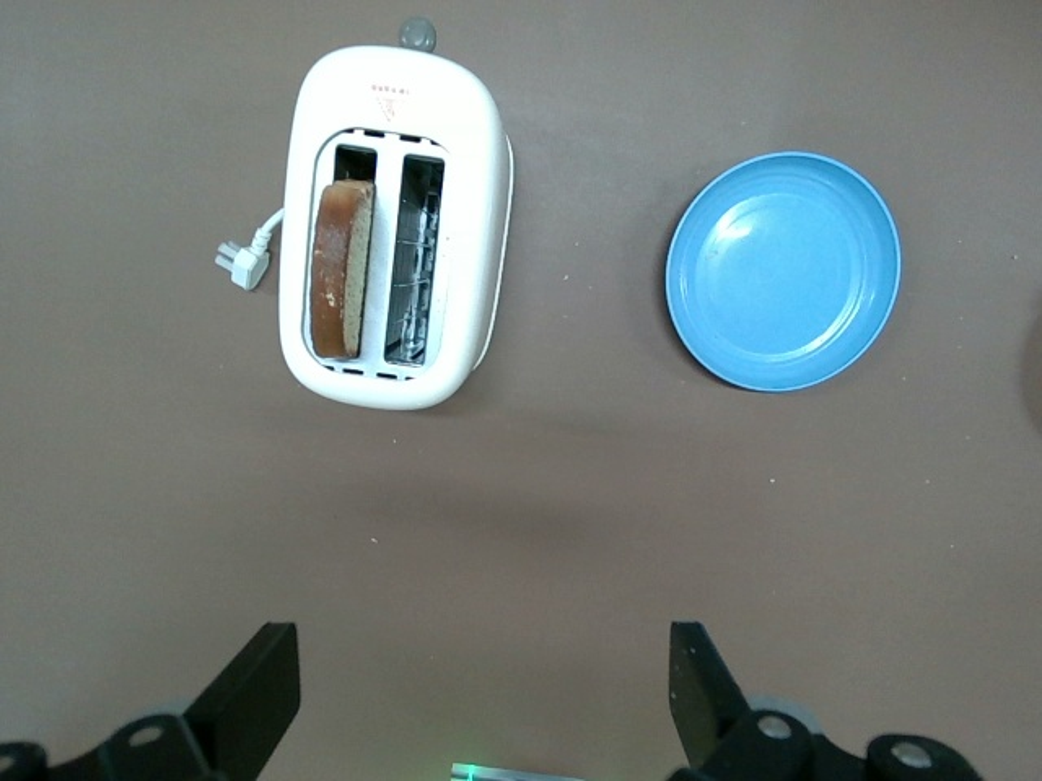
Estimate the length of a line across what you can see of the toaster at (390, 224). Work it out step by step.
Physical size: about 22.0 cm
Edge pixels: (308, 389), (467, 70)
Size in pixels = sqrt((467 - 308)^2 + (389 - 70)^2) = 356 px
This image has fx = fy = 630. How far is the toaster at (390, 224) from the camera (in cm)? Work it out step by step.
Distance from the camera = focal length * physical size / size in pixels = 630 * 22.0 / 356 = 38.9 cm
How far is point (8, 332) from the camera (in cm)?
56.1
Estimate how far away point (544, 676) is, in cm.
63.0
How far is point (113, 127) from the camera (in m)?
0.53
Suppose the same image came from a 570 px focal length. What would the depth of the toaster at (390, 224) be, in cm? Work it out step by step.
Distance from the camera = focal length * physical size / size in pixels = 570 * 22.0 / 356 = 35.2 cm
